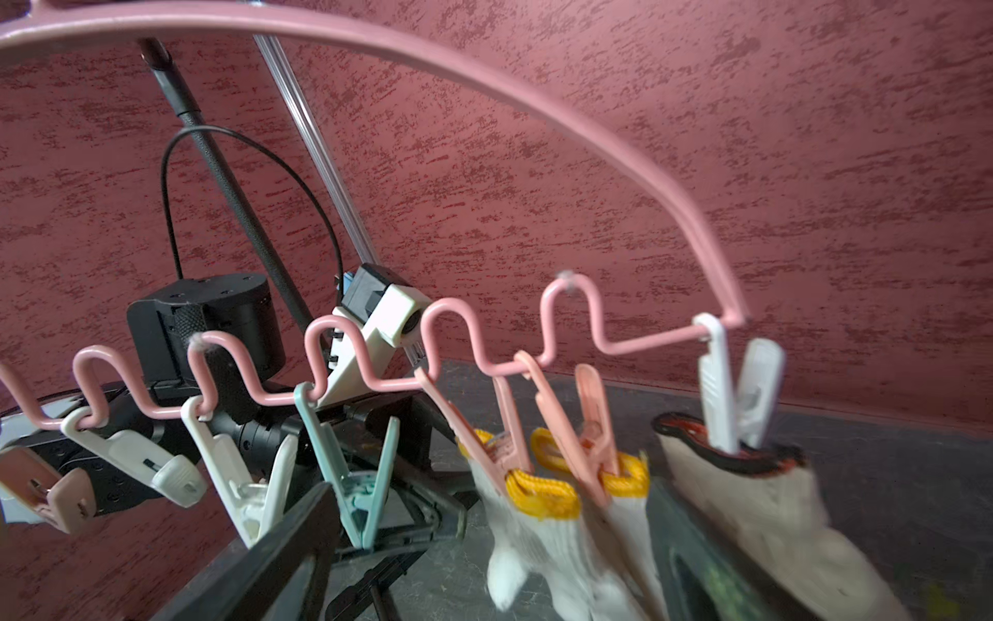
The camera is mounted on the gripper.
How far must the end effector move forward until its tips are level with the white clothespin at pixel (129, 451), in inches? Round it. Don't use digits.
three inches
The white clothespin at pixel (129, 451) - right of the hand or not? Return a boolean.
false
